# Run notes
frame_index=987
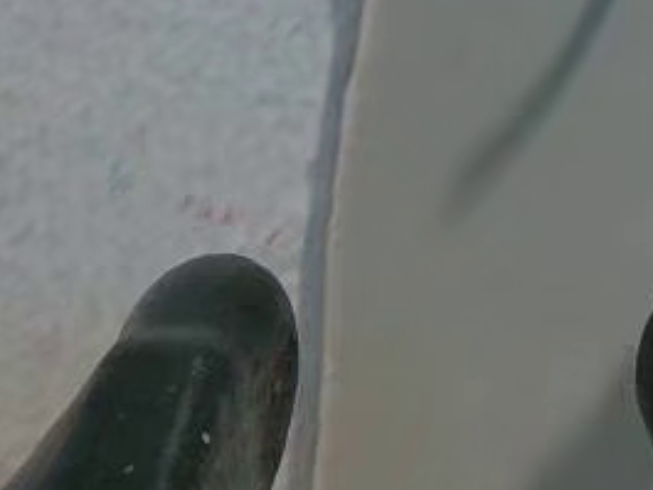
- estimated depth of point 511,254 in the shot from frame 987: 16.7cm
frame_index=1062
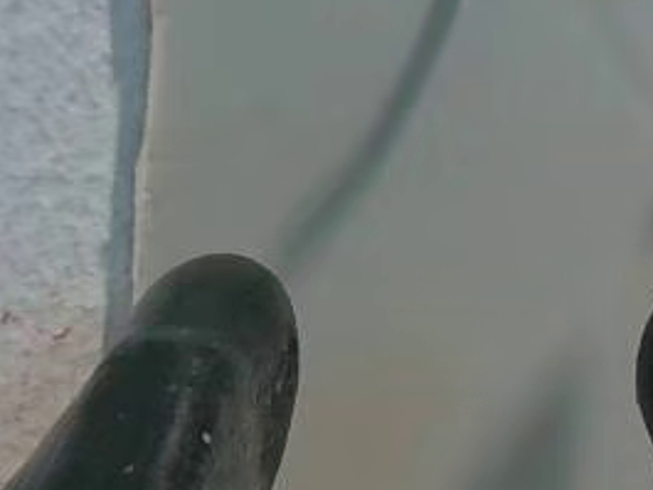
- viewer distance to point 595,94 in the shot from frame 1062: 15.5cm
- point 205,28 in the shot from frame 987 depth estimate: 14.1cm
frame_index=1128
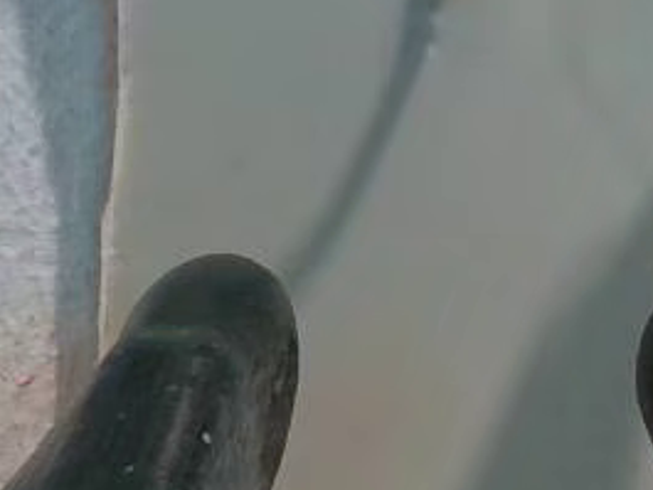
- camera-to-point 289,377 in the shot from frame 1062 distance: 10.3cm
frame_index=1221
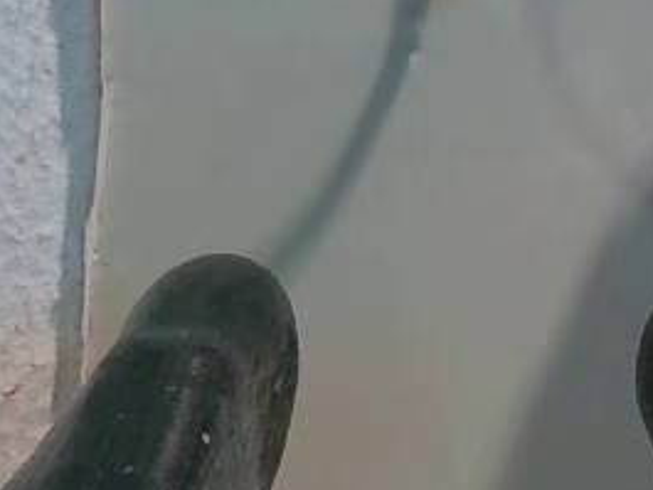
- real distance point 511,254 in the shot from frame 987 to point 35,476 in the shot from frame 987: 11.1cm
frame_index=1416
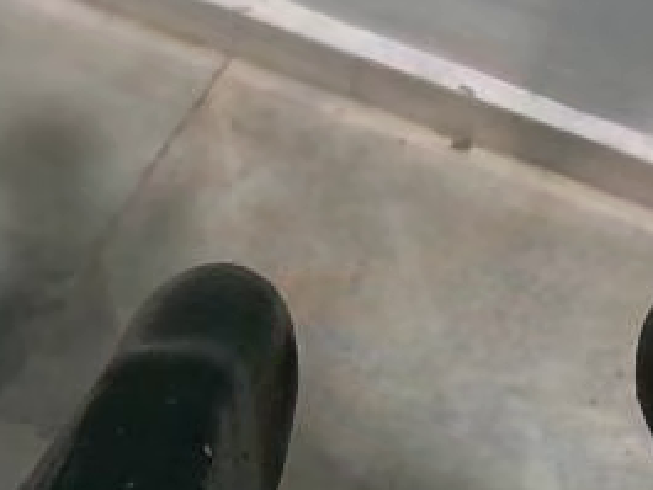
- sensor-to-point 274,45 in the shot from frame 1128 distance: 13.4cm
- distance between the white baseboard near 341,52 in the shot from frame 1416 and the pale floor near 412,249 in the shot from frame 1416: 15.7cm
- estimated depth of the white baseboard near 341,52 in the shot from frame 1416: 63.1cm
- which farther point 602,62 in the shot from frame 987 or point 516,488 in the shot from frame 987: point 516,488 in the shot from frame 987
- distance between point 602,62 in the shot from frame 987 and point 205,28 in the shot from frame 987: 6.4cm
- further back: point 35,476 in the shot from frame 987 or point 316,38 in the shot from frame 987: point 316,38 in the shot from frame 987
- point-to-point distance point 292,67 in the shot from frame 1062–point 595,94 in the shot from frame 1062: 5.1cm
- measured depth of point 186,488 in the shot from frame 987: 6.6cm
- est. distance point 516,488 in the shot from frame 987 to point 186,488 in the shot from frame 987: 13.1cm
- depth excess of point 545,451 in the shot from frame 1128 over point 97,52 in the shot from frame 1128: 5.2cm
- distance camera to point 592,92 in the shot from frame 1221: 16.0cm
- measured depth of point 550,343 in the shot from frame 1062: 16.6cm
